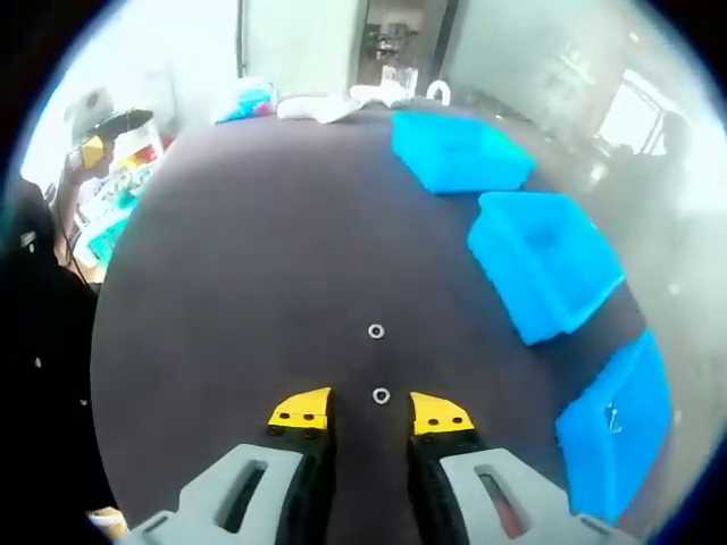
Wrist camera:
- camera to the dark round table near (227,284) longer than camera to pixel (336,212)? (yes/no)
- No
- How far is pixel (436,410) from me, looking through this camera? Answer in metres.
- 0.088 m
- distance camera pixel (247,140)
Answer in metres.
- 0.272 m
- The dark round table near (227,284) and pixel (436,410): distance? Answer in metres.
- 0.157 m
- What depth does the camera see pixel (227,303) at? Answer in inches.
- 5.7 in
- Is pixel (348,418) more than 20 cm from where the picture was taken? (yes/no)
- No
